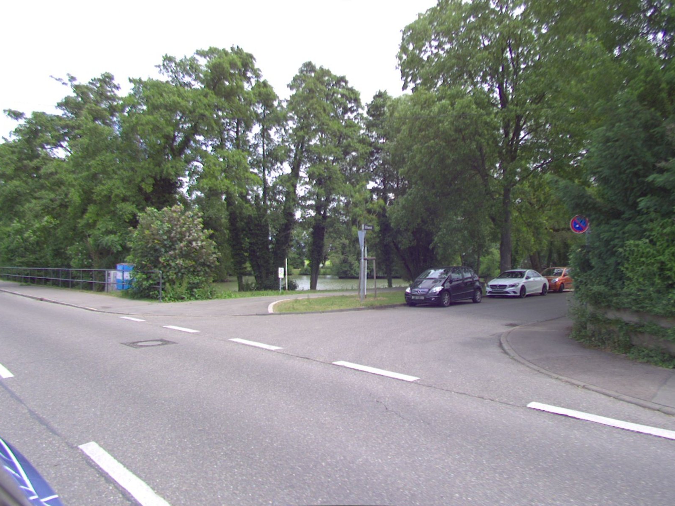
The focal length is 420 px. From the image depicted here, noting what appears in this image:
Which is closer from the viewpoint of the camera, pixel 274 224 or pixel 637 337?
pixel 637 337

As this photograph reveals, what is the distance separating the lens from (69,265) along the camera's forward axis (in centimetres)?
2797

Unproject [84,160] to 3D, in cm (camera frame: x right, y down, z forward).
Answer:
(-1443, -516, 2440)

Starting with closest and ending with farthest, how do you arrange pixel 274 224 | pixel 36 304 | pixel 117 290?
pixel 36 304 → pixel 117 290 → pixel 274 224

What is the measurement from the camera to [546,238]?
88.1 feet

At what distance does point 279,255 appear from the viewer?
33.5 m

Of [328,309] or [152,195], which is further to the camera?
[152,195]

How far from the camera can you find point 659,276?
252 inches

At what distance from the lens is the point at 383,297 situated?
20618 millimetres

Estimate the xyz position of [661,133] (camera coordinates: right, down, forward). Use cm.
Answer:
(593, -213, 753)

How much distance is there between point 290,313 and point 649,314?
995cm

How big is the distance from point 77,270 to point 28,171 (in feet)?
38.4

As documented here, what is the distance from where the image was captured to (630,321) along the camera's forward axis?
23.2ft

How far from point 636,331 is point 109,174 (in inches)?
953

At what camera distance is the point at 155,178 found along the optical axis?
25092 millimetres

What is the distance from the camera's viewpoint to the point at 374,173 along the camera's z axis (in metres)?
37.4

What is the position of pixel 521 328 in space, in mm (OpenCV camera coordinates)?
(4486, 1800, 10162)

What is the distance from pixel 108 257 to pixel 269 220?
1069cm

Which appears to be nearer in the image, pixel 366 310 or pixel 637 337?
pixel 637 337

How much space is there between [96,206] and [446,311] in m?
19.5

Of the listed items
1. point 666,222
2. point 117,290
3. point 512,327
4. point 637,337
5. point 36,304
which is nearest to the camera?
point 666,222

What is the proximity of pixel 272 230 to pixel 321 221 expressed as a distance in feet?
15.7

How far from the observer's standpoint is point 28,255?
36412mm
